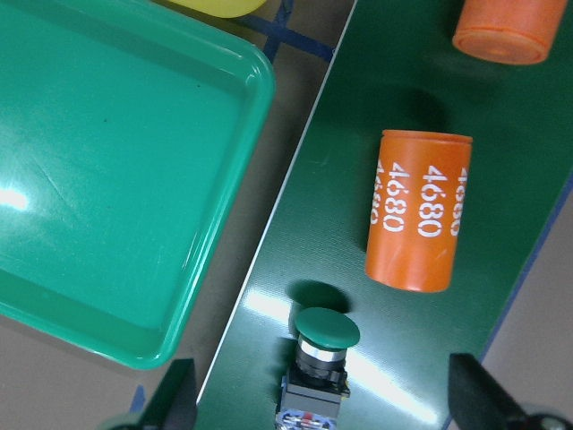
The side of the image the green button must move toward to reach the green tray at 134,105 is the left.
Along the image's vertical axis, the green tray at 134,105 is displaced from the green button in this direction: up.
